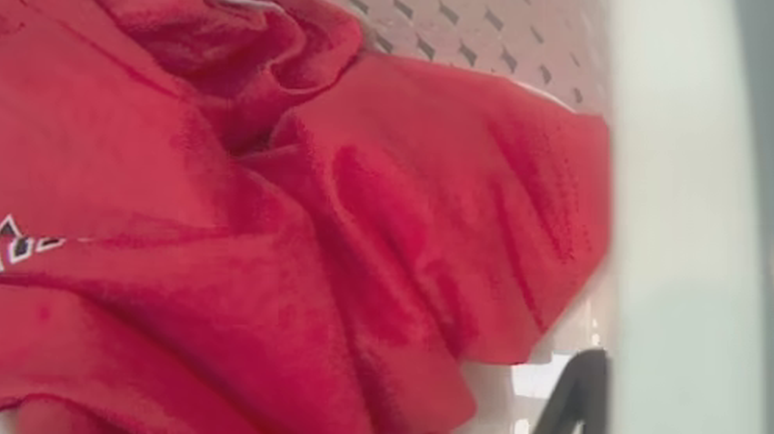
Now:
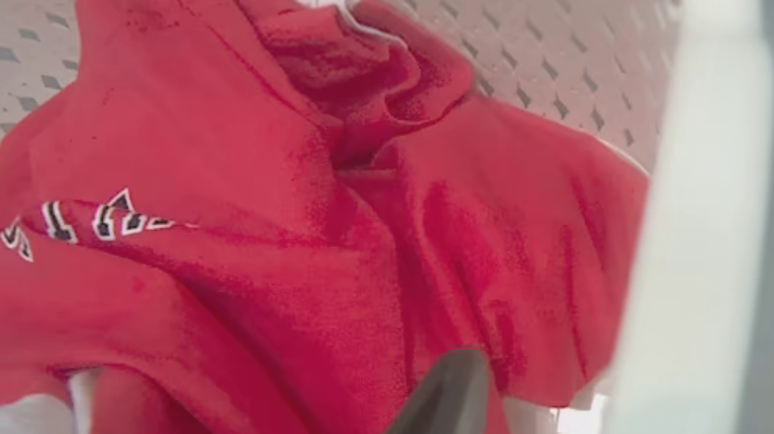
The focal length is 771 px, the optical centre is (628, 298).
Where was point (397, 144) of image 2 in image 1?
[294, 115]
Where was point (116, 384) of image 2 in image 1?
[37, 415]
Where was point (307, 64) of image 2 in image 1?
[178, 47]
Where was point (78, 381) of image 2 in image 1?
out of view
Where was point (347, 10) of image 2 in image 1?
out of view
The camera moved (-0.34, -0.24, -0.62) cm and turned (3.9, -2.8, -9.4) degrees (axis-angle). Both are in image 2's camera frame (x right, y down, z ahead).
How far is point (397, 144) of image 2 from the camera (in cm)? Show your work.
In image 1: (294, 115)
Lens distortion: small
Without the rotation = (294, 115) rotated by (-3.9, 2.8, 9.4) degrees = (371, 125)
Parallax in x = 371 - 397 = -26 px
Pixels from centre = 371 - 628 = -257 px
Depth = (focal length * move right - pixels from centre * move ahead) / parallax = (771 * (-0.34) - (-257) * (-0.62)) / (-26) = (-262.14 - 159.34) / (-26) = -421.48 / (-26) = 16.2 cm
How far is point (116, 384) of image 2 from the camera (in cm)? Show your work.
In image 1: (37, 415)
Lens distortion: too large to triangulate
Estimated depth: about 11.9 cm
